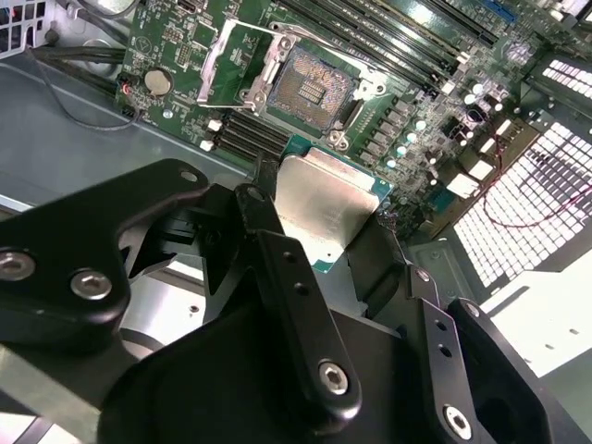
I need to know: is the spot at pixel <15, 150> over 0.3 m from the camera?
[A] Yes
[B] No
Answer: [B] No
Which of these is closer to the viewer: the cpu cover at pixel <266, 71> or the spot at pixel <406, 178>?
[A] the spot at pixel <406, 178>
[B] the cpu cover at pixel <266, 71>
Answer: [B] the cpu cover at pixel <266, 71>
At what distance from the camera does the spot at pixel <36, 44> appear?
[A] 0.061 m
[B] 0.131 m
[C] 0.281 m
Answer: [C] 0.281 m
